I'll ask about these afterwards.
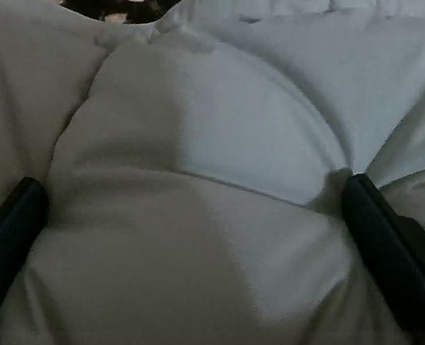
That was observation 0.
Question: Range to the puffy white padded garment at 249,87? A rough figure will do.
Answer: 11 cm.

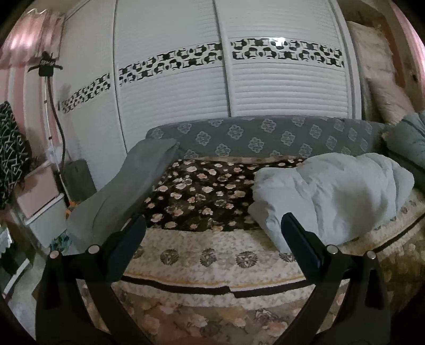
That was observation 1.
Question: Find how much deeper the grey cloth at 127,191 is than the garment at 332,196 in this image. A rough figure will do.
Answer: 23 cm.

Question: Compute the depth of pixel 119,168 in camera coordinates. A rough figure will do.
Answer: 140 cm.

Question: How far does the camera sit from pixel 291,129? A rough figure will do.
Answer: 81 cm.

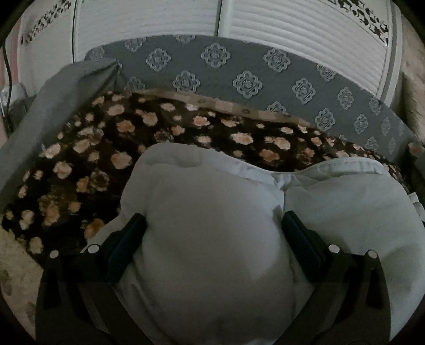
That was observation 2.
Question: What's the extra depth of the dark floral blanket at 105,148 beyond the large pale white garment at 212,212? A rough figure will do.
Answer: 17 cm.

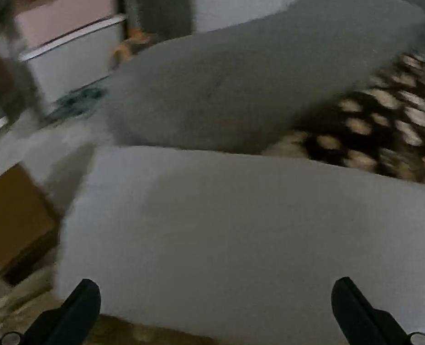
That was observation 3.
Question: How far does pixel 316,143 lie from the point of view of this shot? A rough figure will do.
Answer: 31 cm.

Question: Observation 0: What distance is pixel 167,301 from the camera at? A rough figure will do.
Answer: 8 cm.

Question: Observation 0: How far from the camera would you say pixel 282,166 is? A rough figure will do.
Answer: 11 cm.

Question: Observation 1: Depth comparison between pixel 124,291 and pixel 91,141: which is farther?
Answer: Pixel 91,141.

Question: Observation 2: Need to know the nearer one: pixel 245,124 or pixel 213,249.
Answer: Pixel 213,249.

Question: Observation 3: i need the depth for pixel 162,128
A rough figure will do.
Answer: 27 cm.

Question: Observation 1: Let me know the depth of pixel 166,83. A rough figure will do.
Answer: 107 cm.

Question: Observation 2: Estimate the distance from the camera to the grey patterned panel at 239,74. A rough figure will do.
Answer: 42 cm.

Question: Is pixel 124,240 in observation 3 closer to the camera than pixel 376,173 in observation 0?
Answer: No.

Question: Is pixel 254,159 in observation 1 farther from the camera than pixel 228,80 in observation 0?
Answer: Yes.

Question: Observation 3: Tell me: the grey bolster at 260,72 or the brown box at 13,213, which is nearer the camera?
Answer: The grey bolster.

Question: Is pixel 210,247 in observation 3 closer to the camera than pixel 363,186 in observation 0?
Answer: No.

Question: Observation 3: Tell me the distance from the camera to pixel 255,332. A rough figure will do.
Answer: 17 cm.

